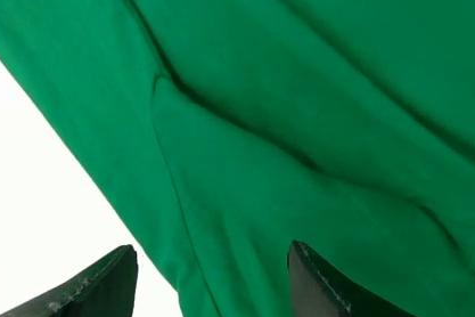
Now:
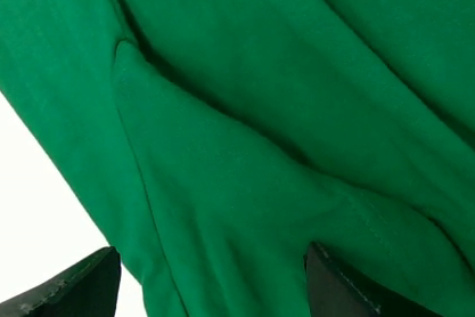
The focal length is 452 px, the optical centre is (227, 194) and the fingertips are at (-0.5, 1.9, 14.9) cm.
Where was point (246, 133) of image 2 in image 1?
[265, 145]
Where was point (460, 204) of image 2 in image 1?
[444, 192]
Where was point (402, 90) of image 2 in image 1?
[388, 103]
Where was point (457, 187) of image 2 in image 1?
[439, 178]
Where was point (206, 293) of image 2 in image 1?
[234, 290]
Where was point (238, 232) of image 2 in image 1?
[260, 232]
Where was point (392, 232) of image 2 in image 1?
[390, 219]
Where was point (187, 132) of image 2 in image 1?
[216, 148]
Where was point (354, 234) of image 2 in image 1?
[360, 223]
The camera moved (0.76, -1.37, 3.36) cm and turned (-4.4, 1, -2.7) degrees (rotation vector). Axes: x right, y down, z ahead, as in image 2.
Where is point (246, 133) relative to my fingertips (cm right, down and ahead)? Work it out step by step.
Match in image 1: (265, 145)
Lens distortion: small
Corrected for the turn = (265, 145) rotated by (4.4, -1, 2.7) degrees = (261, 111)
Disparity in y = 111 - 133 = -22 px
Pixels from centre = 111 - 194 = -83 px
Depth = (focal length × move down - pixels from centre × move ahead) / disparity = (452 × (-1.37) - (-83) × 3.36) / (-22) = (-619.24 - (-278.88)) / (-22) = -340.36 / (-22) = 15.5 cm
Right of the camera = (x - centre x) × depth / focal length = (246 - 227) × 15.5 / 452 = 0.7 cm
Down from the camera = (y - centre y) × depth / focal length = (133 - 194) × 15.5 / 452 = -2.1 cm
From the fingertips = (right, down, depth) - fingertips = (0.7, -2.1, 15.5) - (-0.5, 1.9, 14.9) = (1.2, -4.0, 0.6) cm
Between the fingers? no
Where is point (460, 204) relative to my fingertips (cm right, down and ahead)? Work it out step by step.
Match in image 1: (444, 192)
Lens distortion: small
Corrected for the turn = (444, 192) rotated by (4.4, -1, 2.7) degrees = (436, 167)
Disparity in y = 167 - 204 = -37 px
Pixels from centre = 167 - 194 = -27 px
Depth = (focal length × move down - pixels from centre × move ahead) / disparity = (452 × (-1.37) - (-27) × 3.36) / (-37) = (-619.24 - (-90.72)) / (-37) = -528.52 / (-37) = 14.3 cm
Right of the camera = (x - centre x) × depth / focal length = (460 - 227) × 14.3 / 452 = 7.4 cm
Down from the camera = (y - centre y) × depth / focal length = (204 - 194) × 14.3 / 452 = 0.3 cm
From the fingertips = (right, down, depth) - fingertips = (7.4, 0.3, 14.3) - (-0.5, 1.9, 14.9) = (7.9, -1.6, -0.6) cm
Between the fingers? no
